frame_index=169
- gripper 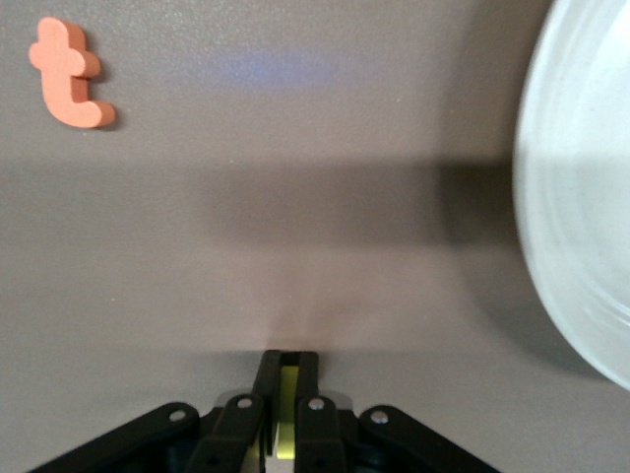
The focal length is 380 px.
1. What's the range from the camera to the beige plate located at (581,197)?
0.123 m
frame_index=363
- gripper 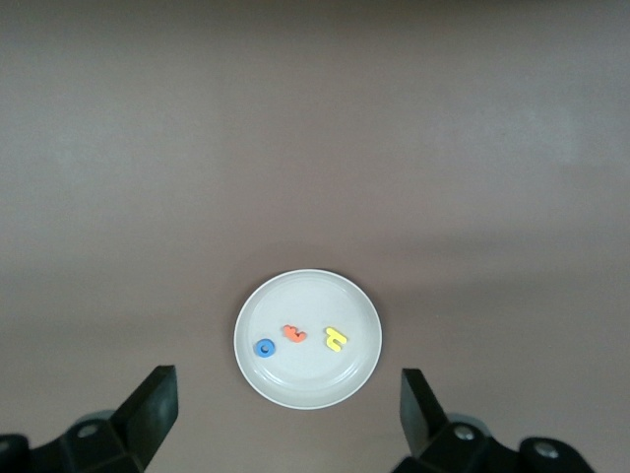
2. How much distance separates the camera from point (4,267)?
0.496 m
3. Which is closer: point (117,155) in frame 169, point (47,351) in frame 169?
Point (117,155) in frame 169
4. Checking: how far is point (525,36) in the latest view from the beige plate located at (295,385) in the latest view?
0.562 m
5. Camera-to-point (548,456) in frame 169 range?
0.168 m
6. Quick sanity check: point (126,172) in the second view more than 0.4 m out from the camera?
Yep
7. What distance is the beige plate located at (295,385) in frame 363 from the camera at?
0.535 m
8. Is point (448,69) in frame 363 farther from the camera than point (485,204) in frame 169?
Yep
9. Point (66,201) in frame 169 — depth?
0.136 m
